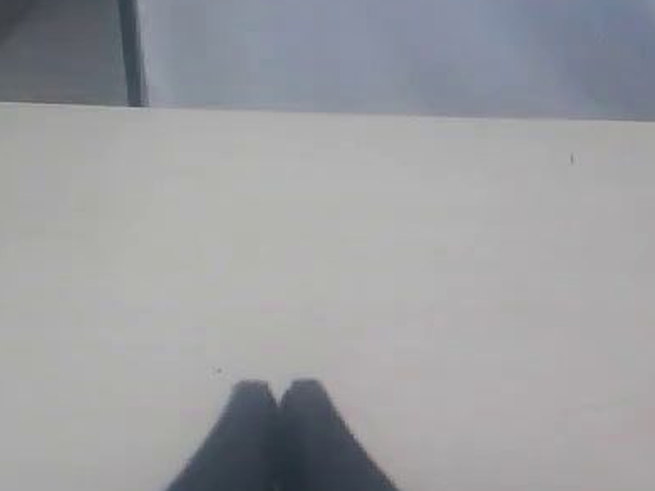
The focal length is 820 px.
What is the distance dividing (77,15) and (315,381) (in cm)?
282.5

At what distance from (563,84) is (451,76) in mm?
126

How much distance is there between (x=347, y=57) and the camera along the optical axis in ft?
3.05

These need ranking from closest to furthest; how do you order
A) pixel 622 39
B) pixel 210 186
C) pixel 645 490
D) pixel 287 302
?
pixel 645 490 → pixel 287 302 → pixel 210 186 → pixel 622 39

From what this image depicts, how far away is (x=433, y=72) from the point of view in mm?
932

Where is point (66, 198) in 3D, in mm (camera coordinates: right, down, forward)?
(-172, -31, 535)

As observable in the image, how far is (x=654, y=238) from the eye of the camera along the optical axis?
52.4cm

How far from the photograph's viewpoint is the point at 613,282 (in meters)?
0.48

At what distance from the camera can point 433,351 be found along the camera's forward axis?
42.3 centimetres

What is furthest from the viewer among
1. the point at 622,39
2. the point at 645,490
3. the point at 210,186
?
the point at 622,39

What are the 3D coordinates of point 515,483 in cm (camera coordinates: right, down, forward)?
(7.8, 10.0, 35.3)

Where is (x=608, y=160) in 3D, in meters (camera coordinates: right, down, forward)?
(0.204, -0.062, 0.615)

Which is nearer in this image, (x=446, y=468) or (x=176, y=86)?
(x=446, y=468)

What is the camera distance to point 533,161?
0.61 metres

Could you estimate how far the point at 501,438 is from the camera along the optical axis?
0.38 meters

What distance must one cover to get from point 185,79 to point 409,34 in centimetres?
25.6

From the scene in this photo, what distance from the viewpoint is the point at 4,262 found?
1.546 feet

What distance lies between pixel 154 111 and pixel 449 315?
12.80 inches

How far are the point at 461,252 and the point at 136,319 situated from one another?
0.651 feet

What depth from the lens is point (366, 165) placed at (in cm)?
59.6

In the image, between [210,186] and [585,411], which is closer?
[585,411]

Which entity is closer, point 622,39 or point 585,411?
point 585,411

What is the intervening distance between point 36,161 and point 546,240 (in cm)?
35.0
